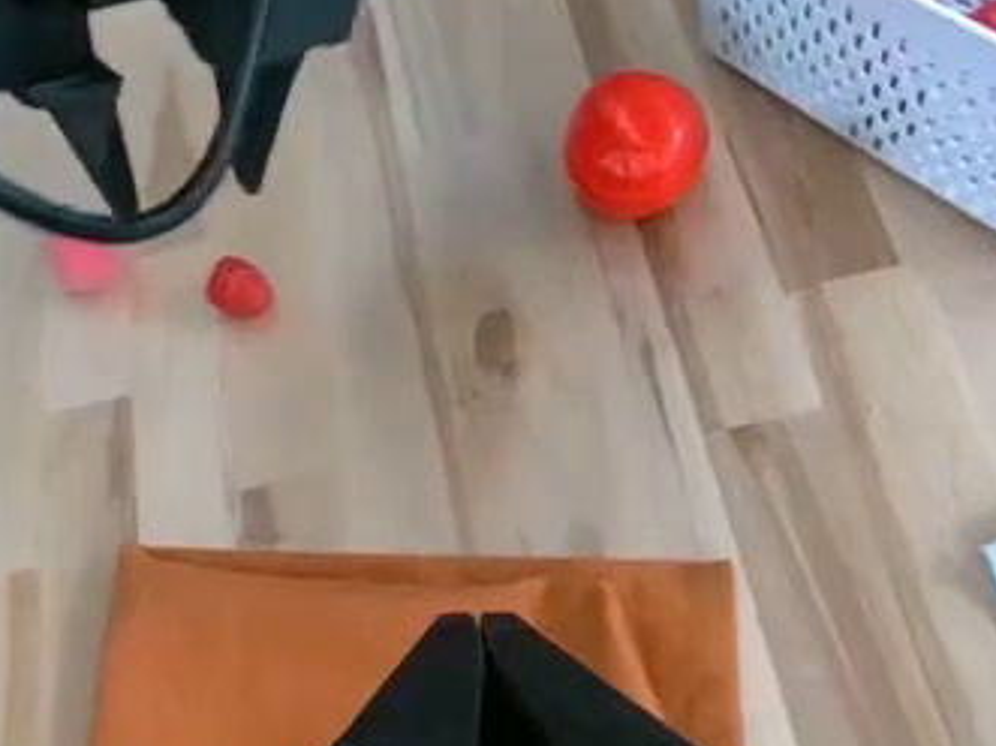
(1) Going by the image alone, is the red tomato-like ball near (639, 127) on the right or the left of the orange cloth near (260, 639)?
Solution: right
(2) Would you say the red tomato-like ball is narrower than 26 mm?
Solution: no
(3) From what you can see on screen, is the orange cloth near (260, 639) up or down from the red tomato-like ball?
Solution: down
